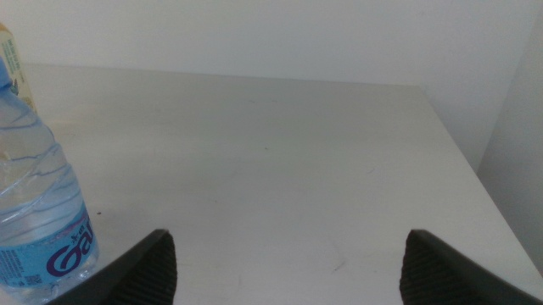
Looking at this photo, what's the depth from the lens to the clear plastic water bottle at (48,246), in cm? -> About 23.0 cm
